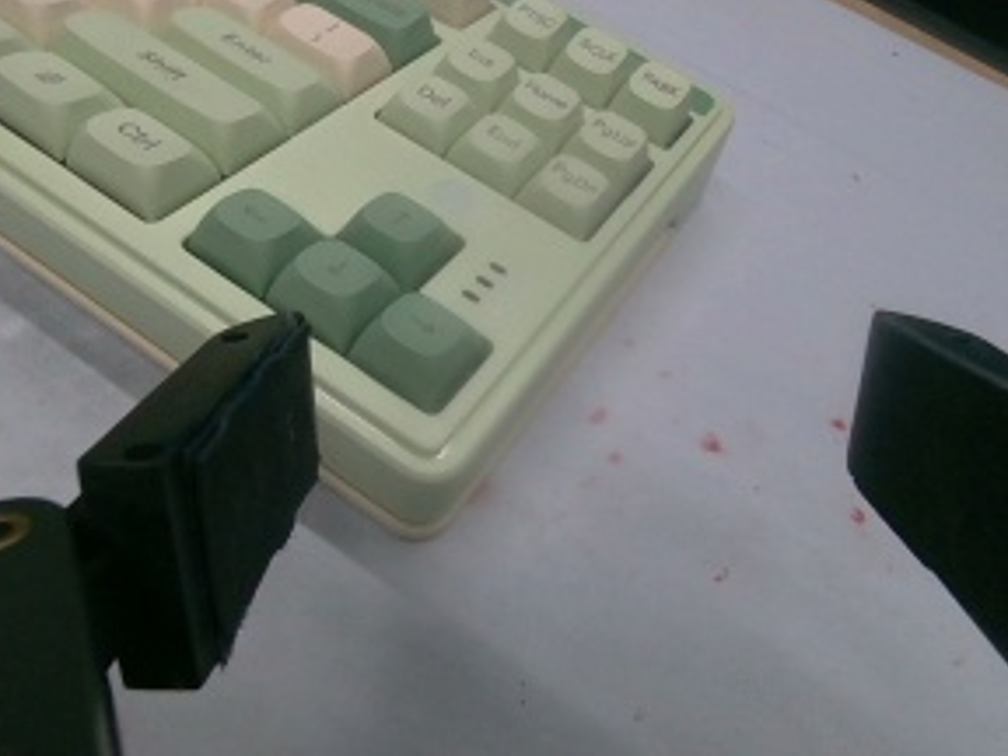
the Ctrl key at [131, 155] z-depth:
14.0 centimetres
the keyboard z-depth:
15.7 centimetres
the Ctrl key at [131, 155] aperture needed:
2.2 centimetres
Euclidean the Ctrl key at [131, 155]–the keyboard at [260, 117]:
2.8 centimetres
